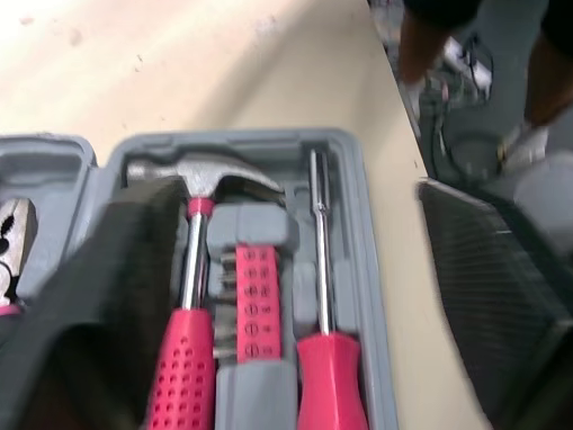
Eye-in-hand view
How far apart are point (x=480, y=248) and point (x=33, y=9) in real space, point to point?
42.2 cm.

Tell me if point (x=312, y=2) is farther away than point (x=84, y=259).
Yes.

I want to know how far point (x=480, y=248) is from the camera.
7.2 cm.

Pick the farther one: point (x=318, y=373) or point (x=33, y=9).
Point (x=33, y=9).

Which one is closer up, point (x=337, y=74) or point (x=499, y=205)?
Point (x=499, y=205).

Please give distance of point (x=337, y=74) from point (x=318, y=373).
19.3 cm.

